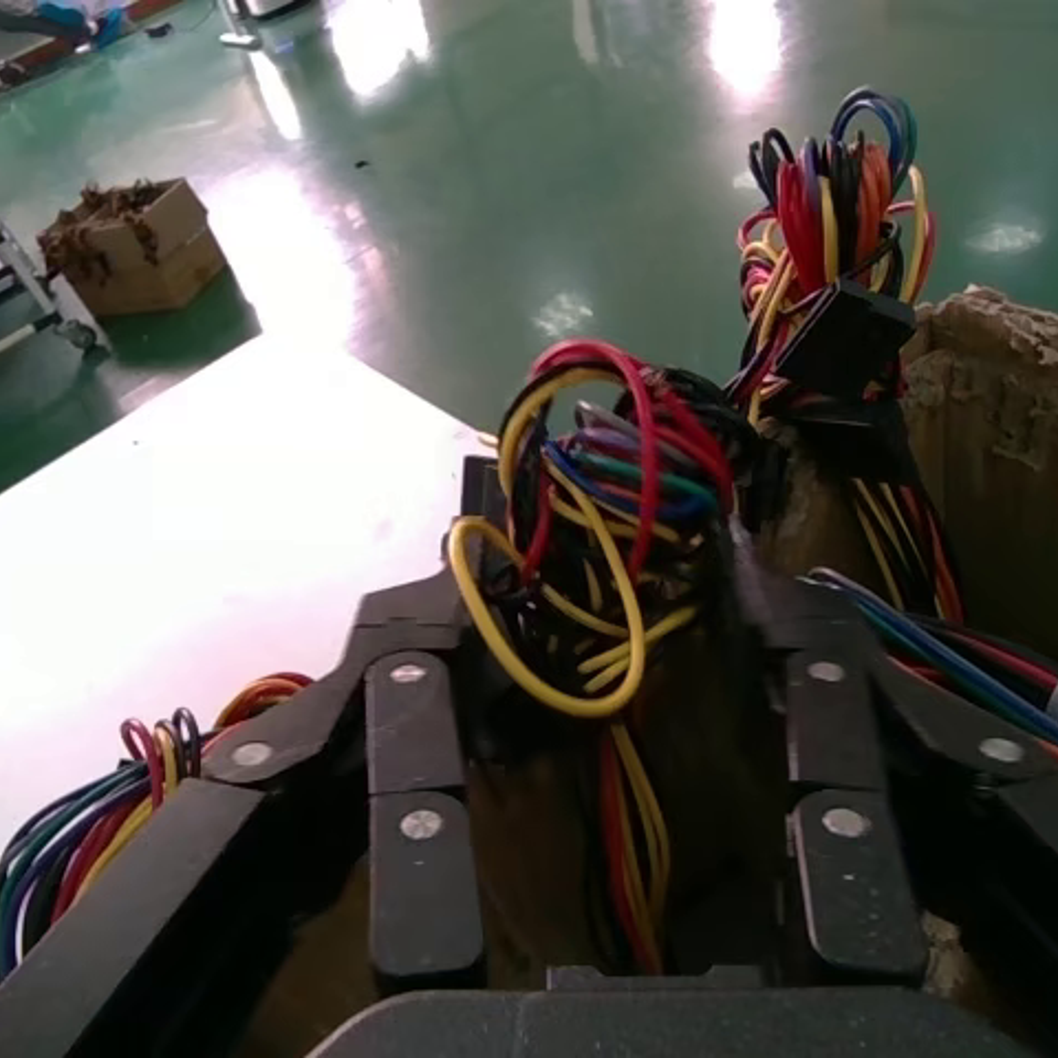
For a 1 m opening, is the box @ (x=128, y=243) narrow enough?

yes

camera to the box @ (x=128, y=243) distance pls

248.0 cm

